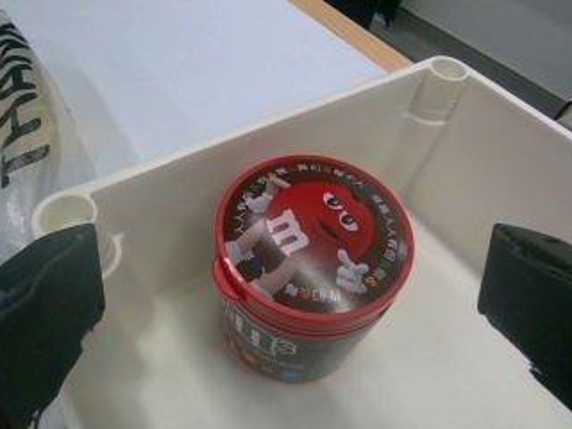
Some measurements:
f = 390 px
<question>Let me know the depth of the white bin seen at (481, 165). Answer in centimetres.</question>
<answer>The distance from the camera to the white bin seen at (481, 165) is 18.6 centimetres.</answer>
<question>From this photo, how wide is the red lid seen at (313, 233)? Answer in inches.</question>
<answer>The breadth of the red lid seen at (313, 233) is about 2.4 inches.</answer>
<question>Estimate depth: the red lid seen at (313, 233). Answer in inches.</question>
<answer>The depth of the red lid seen at (313, 233) is 4.8 inches.</answer>
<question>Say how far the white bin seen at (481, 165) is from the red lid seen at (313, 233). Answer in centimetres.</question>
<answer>Taking depth into account, the white bin seen at (481, 165) and the red lid seen at (313, 233) are 11.5 centimetres apart.</answer>
